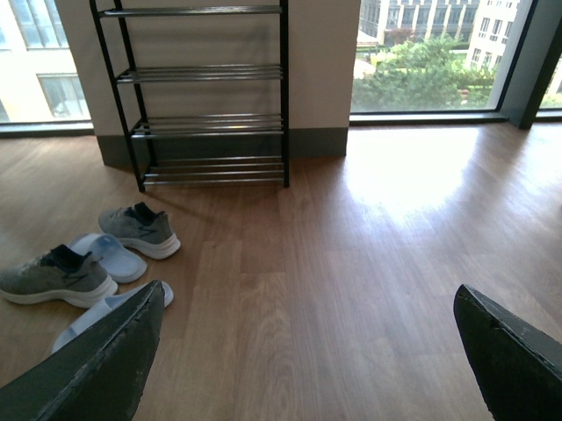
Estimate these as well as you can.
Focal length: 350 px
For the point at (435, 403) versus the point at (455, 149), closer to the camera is the point at (435, 403).
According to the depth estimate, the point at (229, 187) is 1.20 m from the camera.
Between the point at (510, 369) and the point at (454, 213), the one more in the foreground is the point at (510, 369).
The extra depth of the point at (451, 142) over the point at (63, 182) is 0.31 m.
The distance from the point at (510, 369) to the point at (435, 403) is 0.61 m.
